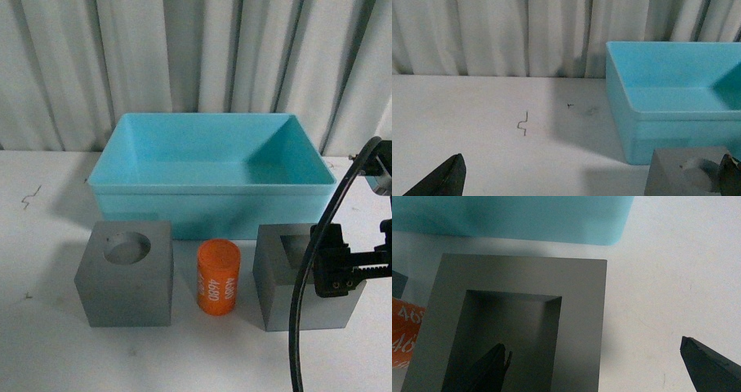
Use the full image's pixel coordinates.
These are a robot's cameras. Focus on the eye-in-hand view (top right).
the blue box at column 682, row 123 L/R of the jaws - right
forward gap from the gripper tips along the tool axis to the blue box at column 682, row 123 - 258 mm
